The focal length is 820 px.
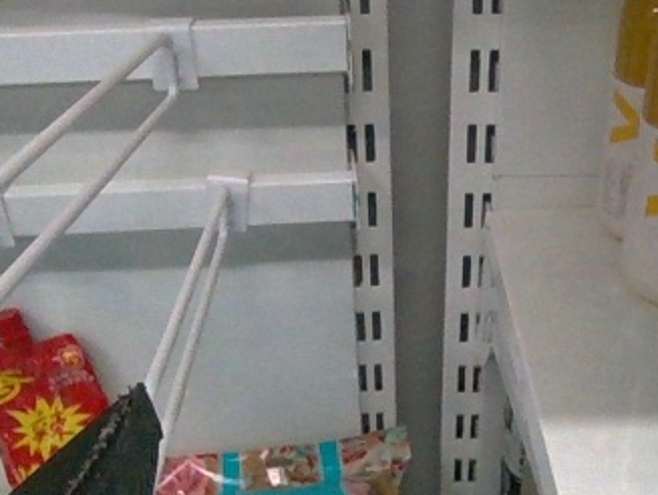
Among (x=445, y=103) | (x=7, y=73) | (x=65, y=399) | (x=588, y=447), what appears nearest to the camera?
(x=588, y=447)

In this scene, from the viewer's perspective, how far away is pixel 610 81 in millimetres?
493

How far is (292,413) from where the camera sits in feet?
2.09

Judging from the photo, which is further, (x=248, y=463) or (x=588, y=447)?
(x=248, y=463)

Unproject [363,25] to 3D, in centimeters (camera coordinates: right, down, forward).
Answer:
(2.2, -13.4, 49.0)

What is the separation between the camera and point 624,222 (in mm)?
439

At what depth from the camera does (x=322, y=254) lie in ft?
1.85

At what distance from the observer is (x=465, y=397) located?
63.2 cm

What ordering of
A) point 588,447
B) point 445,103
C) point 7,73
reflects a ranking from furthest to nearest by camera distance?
point 445,103
point 7,73
point 588,447

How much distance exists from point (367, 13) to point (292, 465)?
1.115 feet

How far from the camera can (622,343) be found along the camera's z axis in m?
0.41

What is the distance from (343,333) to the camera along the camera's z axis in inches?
23.65

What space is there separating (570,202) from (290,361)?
9.24 inches

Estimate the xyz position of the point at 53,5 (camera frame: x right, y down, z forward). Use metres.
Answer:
(-0.151, -0.134, 0.467)

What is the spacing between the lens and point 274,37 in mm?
454

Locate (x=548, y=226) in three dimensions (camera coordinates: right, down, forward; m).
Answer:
(0.142, -0.014, 0.515)

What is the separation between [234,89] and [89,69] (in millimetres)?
83

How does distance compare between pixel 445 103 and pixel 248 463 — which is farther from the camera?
pixel 248 463

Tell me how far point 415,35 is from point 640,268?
0.643ft

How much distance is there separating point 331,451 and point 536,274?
24.4cm

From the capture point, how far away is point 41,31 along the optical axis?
45.7 centimetres

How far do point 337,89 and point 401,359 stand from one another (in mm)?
228

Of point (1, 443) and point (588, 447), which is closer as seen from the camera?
point (588, 447)
